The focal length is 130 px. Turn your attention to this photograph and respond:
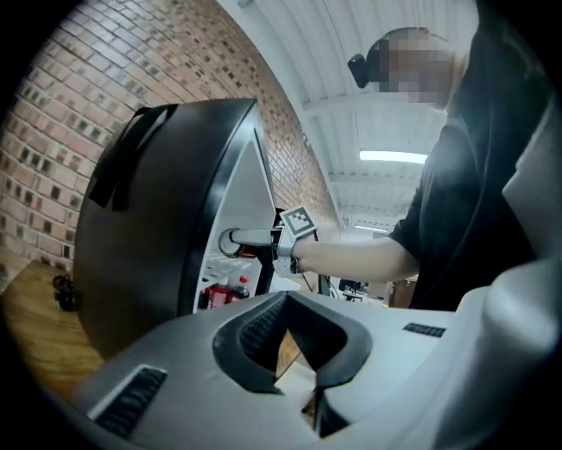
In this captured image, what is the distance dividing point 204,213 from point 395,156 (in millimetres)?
2149

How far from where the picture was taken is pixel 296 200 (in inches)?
60.50

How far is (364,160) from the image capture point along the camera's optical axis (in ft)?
7.06

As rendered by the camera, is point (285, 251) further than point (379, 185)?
No

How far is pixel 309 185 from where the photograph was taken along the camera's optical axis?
181.2cm

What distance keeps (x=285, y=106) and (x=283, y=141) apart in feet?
1.29

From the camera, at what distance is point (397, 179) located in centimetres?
216.6

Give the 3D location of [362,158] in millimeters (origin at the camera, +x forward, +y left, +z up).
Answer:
(1625, -1139, 918)

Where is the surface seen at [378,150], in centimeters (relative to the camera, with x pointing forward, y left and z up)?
(137.8, -125.4, 93.9)

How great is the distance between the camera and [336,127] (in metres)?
1.69

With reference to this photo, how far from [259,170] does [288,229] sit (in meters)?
0.13

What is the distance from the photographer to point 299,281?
203.3cm

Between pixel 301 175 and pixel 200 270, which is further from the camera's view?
pixel 301 175

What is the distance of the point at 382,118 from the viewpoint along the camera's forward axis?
48.99 inches

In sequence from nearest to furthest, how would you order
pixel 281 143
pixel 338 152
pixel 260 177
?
pixel 260 177 < pixel 281 143 < pixel 338 152

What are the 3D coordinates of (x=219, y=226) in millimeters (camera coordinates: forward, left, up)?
(483, 243, -15)

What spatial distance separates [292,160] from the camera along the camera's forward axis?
133.7 cm

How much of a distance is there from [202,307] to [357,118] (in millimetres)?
2445

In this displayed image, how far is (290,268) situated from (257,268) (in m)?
0.24

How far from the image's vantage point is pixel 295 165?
1403 millimetres

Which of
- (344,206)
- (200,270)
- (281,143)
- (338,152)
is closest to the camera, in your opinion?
(200,270)

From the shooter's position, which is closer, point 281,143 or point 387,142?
point 281,143

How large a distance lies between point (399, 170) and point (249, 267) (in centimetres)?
310.2
